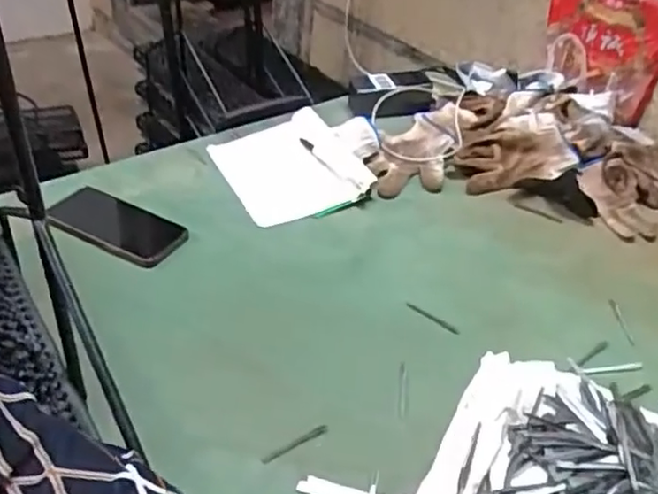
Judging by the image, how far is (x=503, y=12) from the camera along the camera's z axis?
115.4cm

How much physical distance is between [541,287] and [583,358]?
0.371 ft

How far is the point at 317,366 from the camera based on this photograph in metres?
0.652

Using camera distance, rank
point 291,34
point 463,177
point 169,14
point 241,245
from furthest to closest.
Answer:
point 291,34, point 169,14, point 463,177, point 241,245

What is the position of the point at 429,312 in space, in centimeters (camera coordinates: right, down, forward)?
(11.1, 7.2, 71.0)

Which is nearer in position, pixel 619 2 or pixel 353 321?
pixel 353 321

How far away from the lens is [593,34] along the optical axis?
0.994 meters

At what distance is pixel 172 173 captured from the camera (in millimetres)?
881

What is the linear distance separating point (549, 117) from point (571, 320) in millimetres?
390

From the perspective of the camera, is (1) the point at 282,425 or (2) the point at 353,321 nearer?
(1) the point at 282,425

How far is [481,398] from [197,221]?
0.410 metres

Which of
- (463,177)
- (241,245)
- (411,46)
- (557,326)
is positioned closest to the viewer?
(557,326)

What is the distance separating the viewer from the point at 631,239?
2.730ft

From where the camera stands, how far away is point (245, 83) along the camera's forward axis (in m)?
1.592

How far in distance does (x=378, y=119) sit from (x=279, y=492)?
2.270 feet

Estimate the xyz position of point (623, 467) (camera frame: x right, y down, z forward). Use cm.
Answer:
(25.3, 18.9, 54.8)

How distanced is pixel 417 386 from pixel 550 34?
698mm

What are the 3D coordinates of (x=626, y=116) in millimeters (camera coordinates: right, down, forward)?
(455, -199, 977)

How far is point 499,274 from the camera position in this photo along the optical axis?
0.752m

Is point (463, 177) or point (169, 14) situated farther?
point (169, 14)

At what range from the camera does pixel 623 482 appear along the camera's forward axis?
530 mm

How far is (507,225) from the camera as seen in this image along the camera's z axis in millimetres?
827

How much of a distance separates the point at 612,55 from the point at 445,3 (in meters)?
0.393
